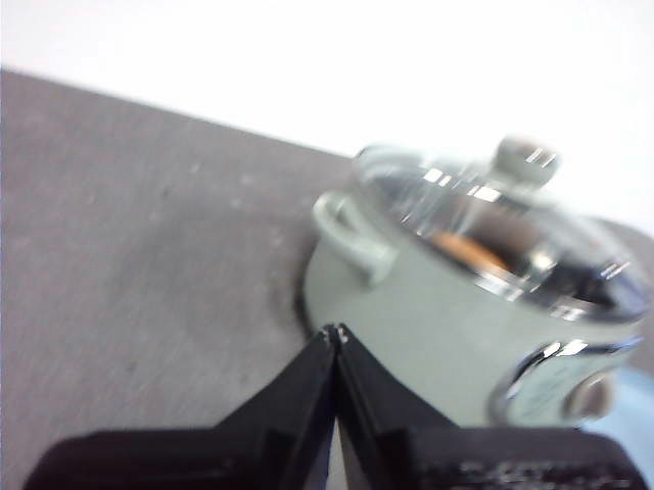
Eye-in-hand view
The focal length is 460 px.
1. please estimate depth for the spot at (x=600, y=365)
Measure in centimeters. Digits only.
28.5
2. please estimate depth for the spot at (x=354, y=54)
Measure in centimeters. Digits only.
75.9
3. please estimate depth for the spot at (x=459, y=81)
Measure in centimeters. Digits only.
81.9
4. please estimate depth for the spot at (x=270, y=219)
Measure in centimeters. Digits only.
54.5
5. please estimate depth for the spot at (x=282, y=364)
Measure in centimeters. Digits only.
35.3
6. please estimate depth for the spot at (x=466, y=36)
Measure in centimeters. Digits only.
77.4
